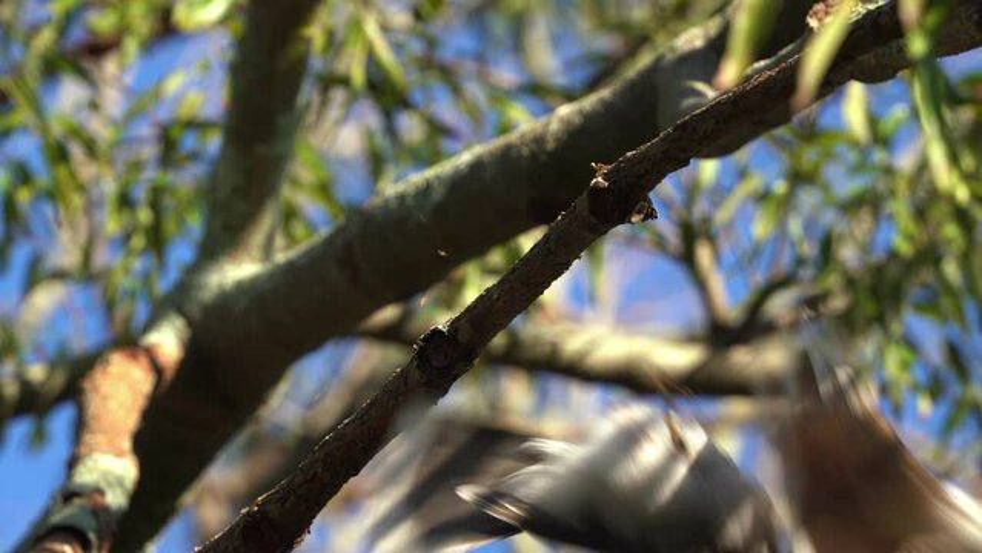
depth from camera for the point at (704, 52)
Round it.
approximately 1.4 m

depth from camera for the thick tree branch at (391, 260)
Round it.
approximately 1.5 m

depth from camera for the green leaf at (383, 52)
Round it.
approximately 1.9 m

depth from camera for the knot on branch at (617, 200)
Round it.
approximately 1.2 m

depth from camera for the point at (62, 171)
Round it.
approximately 1.9 m

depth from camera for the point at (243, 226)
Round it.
approximately 1.7 m

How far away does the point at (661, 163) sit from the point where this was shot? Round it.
approximately 1.2 m

